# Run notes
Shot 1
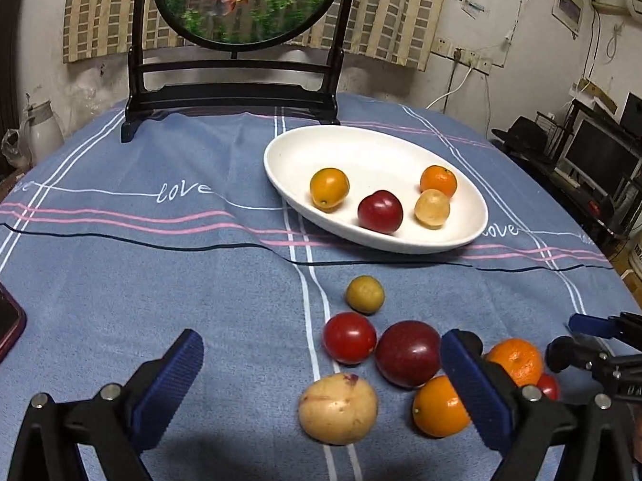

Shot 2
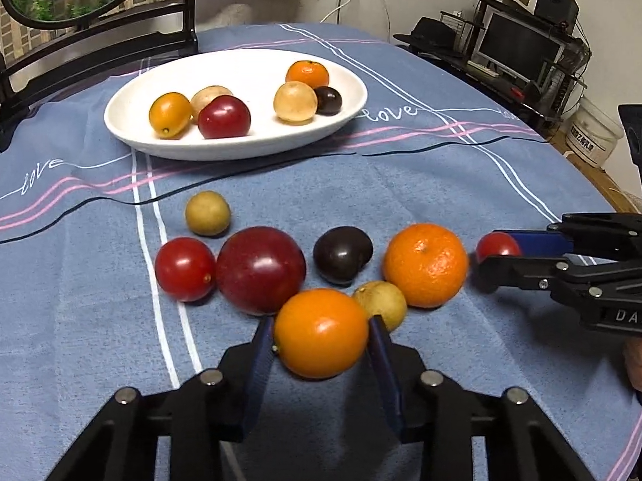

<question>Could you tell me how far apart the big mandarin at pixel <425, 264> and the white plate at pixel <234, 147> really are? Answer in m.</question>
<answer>0.132 metres.</answer>
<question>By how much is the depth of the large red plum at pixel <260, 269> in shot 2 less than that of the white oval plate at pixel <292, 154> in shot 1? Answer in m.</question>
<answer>0.218 metres.</answer>
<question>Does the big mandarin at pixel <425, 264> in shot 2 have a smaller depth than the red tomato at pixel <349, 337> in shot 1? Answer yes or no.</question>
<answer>Yes.</answer>
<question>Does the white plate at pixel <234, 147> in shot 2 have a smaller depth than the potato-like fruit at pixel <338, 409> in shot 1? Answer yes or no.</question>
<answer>No.</answer>
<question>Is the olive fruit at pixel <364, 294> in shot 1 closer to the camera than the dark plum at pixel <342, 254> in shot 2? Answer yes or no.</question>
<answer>No.</answer>
